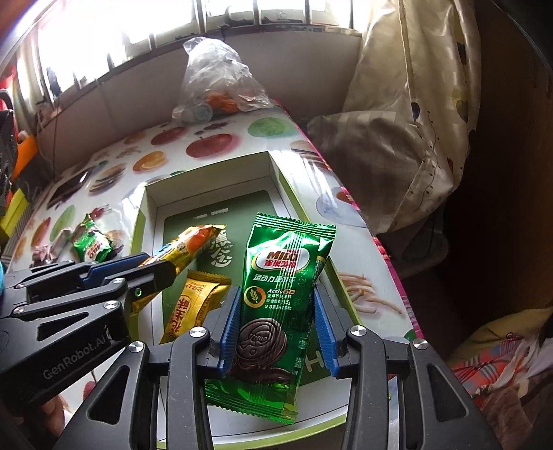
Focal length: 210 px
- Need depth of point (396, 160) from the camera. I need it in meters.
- 0.415 m
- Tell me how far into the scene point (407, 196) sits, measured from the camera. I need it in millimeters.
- 405 mm
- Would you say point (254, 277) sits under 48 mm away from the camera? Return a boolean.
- False
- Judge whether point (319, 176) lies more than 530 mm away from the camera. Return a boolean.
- False
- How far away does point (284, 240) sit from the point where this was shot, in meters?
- 0.130 m
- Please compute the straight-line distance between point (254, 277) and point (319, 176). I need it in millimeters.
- 168 mm
